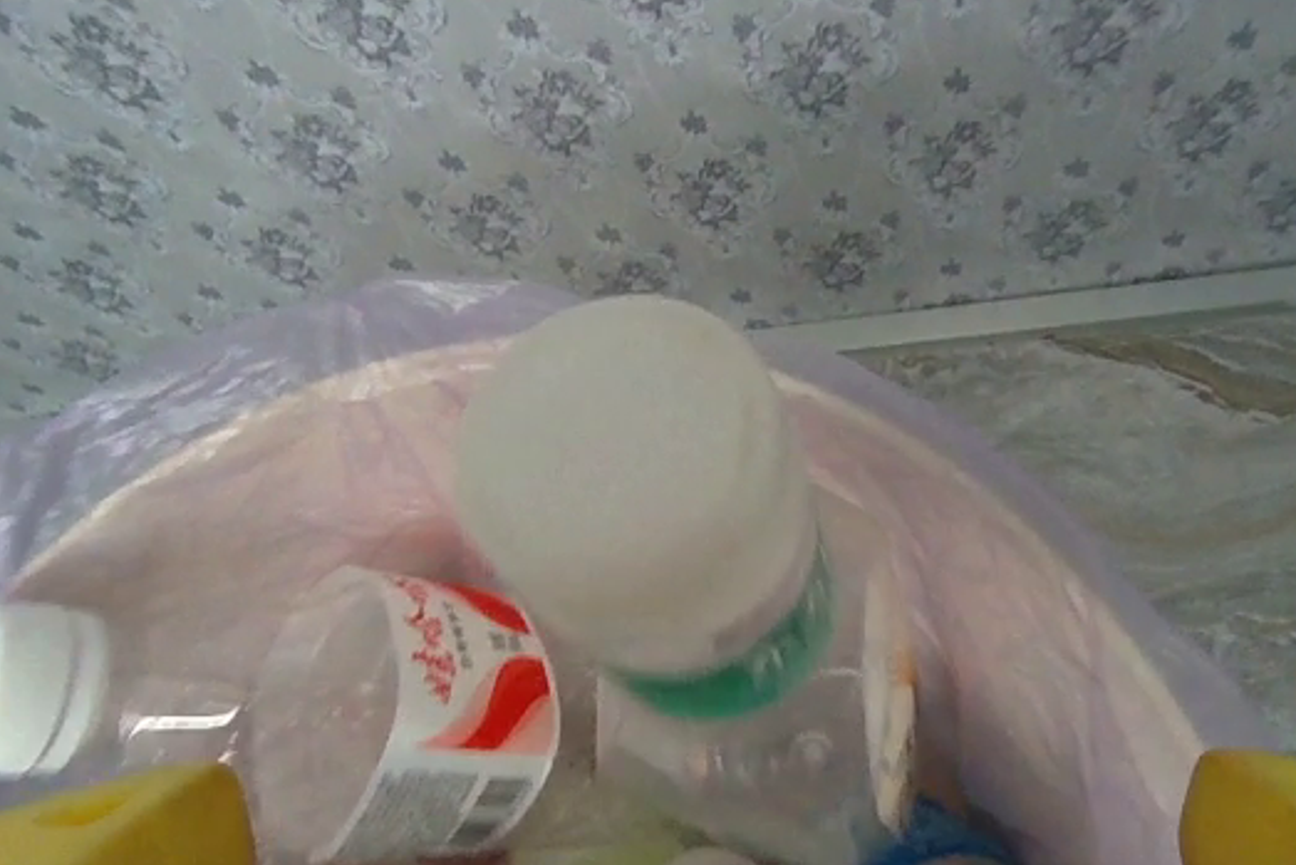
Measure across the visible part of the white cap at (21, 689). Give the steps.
Physical size ≈ 3.2 cm
Opposite edges: (21, 603), (21, 774)
Size in the image = 774 - 603 = 171 px
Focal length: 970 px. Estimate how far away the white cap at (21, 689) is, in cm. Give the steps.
Depth = focal length * physical size / size in the image = 970 * 3.2 / 171 = 18.2 cm
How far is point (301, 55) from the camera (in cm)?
39.8
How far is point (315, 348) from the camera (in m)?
0.203
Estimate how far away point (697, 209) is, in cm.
48.4
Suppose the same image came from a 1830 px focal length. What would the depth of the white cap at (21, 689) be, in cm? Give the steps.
Depth = focal length * physical size / size in the image = 1830 * 3.2 / 171 = 34.2 cm
